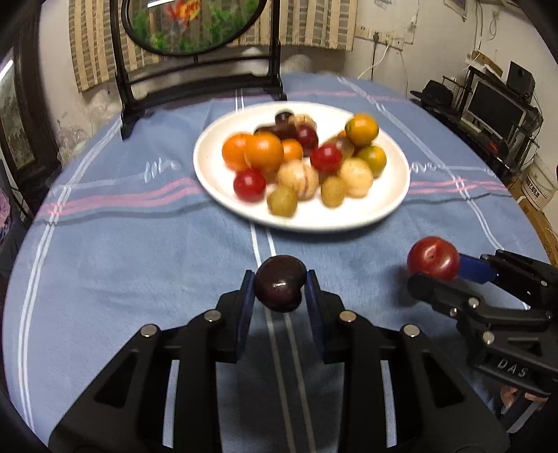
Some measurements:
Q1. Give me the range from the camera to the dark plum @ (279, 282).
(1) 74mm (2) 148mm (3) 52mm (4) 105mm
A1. 4

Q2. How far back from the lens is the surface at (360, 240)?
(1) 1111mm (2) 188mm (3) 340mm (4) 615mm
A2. 2

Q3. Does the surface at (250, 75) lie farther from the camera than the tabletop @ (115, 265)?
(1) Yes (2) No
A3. 1

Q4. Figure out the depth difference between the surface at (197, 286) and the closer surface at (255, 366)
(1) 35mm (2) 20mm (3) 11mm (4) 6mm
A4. 1

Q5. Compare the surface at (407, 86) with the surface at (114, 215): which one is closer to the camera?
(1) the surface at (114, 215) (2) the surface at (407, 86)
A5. 1

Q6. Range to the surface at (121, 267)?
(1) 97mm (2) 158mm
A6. 2

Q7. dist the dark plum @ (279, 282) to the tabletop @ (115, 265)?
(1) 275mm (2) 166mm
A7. 2

